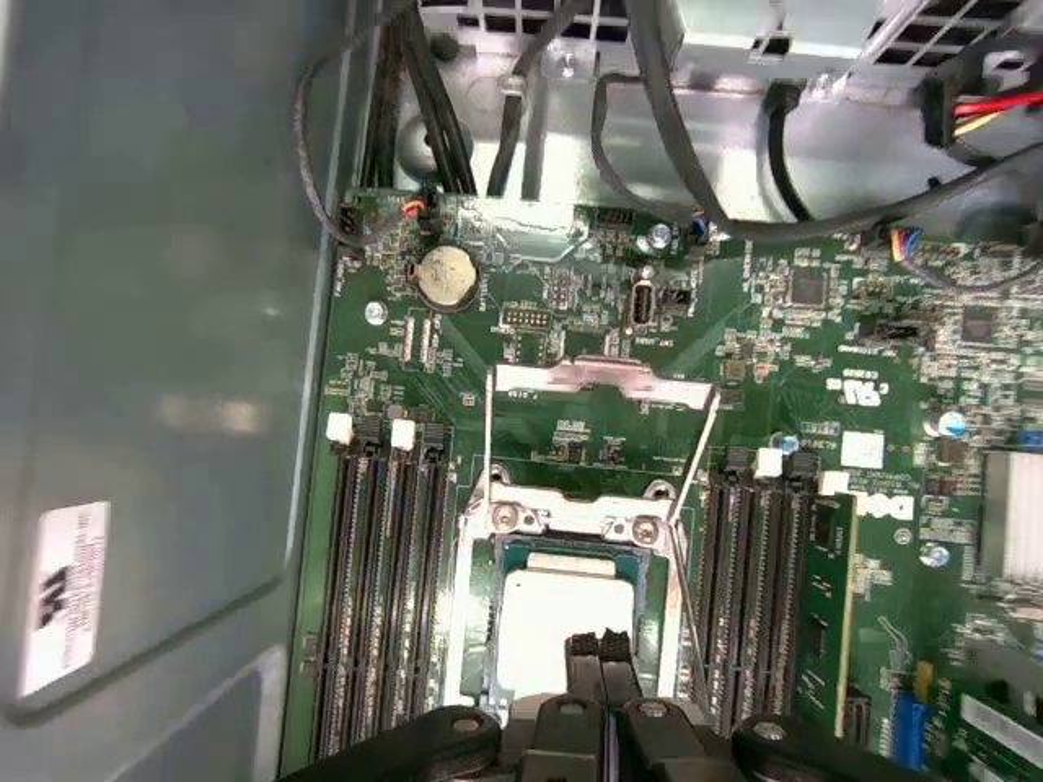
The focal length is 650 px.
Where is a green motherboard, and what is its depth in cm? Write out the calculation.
Position in the image: (577, 399)
Edges: (312, 483), (985, 491)
Apparent size = sqrt((985 - 312)^2 + (491 - 483)^2) = 673 px
Physical size: about 22.7 cm
Distance = focal length * physical size / apparent size = 650 * 22.7 / 673 = 21.9 cm
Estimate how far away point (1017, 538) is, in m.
0.21
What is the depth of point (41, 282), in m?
0.10
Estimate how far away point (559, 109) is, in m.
0.24
